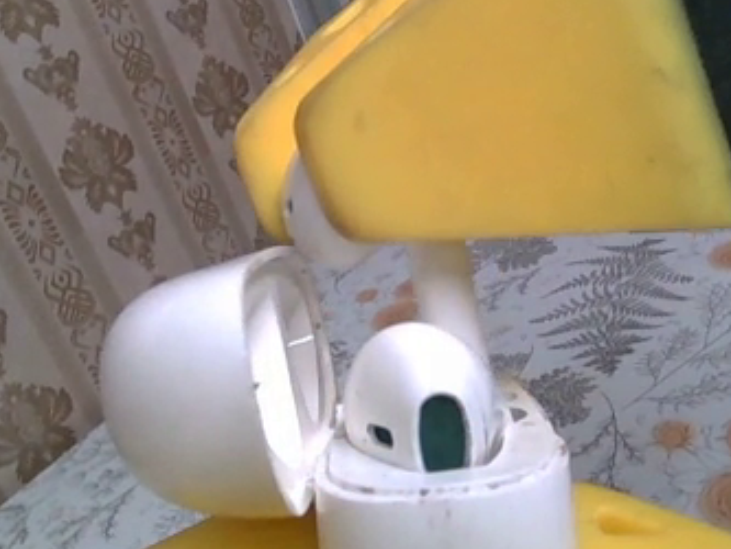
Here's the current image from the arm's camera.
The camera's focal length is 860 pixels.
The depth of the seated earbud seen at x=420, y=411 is 2.6 inches.
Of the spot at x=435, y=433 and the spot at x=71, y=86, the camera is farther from the spot at x=71, y=86.
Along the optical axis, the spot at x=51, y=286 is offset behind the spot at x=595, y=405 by 7.0 inches.
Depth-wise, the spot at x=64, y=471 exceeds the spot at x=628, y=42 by 20.5 inches.
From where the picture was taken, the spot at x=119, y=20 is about 26.5 inches away.
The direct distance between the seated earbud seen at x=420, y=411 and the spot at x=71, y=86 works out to 24.9 inches.
